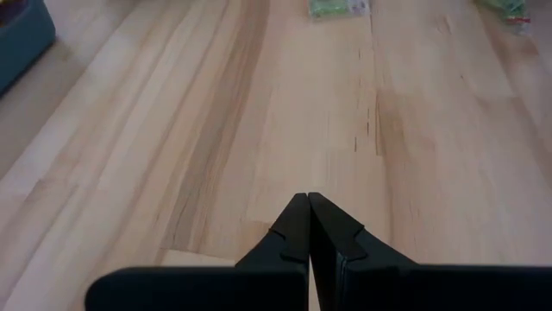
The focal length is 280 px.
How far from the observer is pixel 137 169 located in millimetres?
191

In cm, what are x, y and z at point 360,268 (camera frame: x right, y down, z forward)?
(1.6, 2.2, 5.4)

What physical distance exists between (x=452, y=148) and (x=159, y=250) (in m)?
0.225

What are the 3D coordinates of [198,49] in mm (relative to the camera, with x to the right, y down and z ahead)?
(-75, -103, 264)

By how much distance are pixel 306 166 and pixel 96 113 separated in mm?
167

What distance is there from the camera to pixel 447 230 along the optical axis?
0.602ft

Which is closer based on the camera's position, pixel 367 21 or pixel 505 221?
pixel 505 221

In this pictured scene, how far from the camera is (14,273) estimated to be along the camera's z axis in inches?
5.97

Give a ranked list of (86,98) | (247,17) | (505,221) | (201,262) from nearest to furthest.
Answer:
(201,262)
(505,221)
(86,98)
(247,17)

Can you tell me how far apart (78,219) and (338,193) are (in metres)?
0.166

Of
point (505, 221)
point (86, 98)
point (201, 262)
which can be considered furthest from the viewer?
point (86, 98)

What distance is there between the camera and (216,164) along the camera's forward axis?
198 mm

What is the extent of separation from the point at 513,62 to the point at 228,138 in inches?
12.13

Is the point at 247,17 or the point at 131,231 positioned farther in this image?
the point at 247,17

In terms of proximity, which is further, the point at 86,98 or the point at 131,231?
the point at 86,98

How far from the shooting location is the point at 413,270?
0.114 ft

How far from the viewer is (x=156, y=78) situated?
9.43 inches

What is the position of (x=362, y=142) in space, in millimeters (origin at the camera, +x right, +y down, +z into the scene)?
(66, -12, 218)

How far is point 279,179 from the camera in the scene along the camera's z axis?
0.195 m

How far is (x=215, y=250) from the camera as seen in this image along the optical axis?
16.6 cm

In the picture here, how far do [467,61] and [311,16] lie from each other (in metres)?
0.170

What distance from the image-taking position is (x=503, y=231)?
185 millimetres

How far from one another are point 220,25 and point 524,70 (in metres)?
0.317
